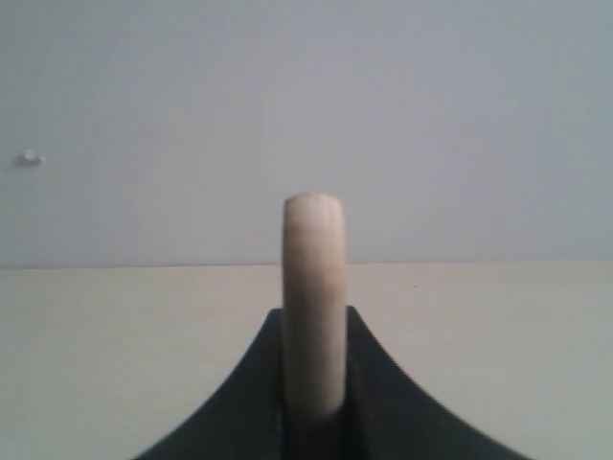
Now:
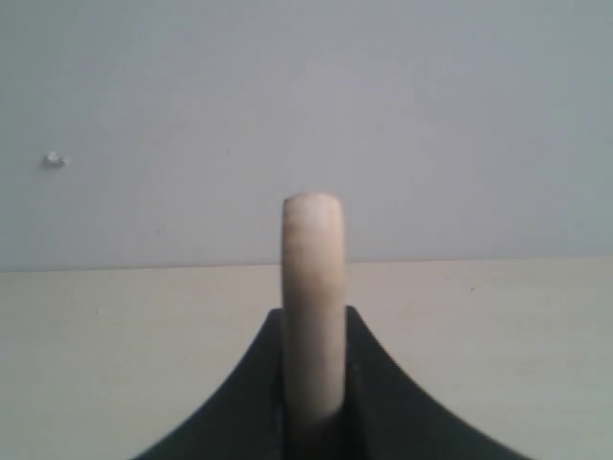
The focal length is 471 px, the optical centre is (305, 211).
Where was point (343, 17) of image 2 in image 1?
[315, 44]
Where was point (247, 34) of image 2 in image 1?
[228, 52]
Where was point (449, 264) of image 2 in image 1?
[399, 266]
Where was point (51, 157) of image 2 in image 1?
[27, 155]
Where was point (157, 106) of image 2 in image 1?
[137, 112]
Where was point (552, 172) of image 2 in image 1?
[486, 187]
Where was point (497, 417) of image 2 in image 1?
[441, 389]
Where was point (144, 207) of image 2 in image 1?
[116, 207]
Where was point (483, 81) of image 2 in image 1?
[431, 108]
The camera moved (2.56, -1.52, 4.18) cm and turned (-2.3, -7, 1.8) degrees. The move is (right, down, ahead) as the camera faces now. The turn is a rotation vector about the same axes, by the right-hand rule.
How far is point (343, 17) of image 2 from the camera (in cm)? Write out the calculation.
Same point in image 1: (315, 44)
Lens distortion: small
With the camera's turn undone = (315, 44) rotated by (2.3, 7, -1.8) degrees = (368, 20)
Disparity in x = 368 - 343 = 25 px
Pixels from centre = 368 - 305 = 63 px
Depth = (focal length · move right - pixels from centre · move ahead) / disparity = (471 · 2.56 - 63 · 4.18) / 25 = (1205.76 - 263.34) / 25 = 942.42 / 25 = 37.7 cm
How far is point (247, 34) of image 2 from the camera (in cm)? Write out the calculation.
Same point in image 1: (228, 52)
Lens distortion: small
With the camera's turn undone = (228, 52) rotated by (2.3, 7, -1.8) degrees = (280, 34)
Disparity in x = 280 - 247 = 33 px
Pixels from centre = 280 - 305 = -25 px
Depth = (focal length · move right - pixels from centre · move ahead) / disparity = (471 · 2.56 - (-25) · 4.18) / 33 = (1205.76 - (-104.5)) / 33 = 1310.26 / 33 = 39.7 cm
